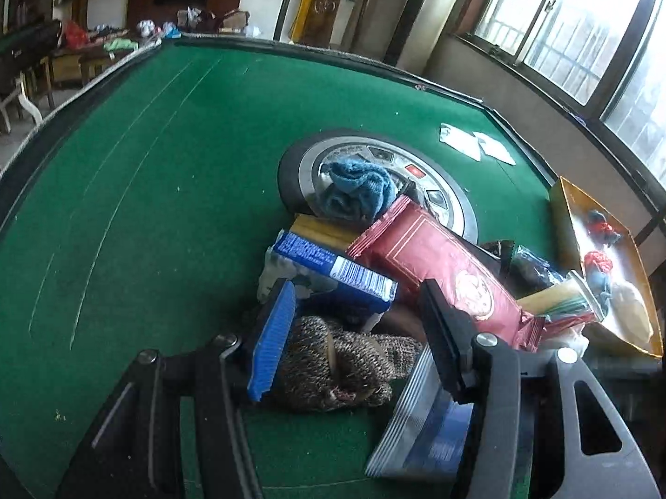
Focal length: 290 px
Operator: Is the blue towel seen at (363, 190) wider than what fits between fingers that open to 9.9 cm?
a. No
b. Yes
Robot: a. No
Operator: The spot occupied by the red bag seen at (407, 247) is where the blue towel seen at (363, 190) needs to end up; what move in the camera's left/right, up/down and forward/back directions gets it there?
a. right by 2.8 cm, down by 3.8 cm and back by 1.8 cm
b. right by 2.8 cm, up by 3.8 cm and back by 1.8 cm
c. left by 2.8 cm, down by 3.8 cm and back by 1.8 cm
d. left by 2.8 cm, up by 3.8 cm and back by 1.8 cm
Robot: a. right by 2.8 cm, down by 3.8 cm and back by 1.8 cm
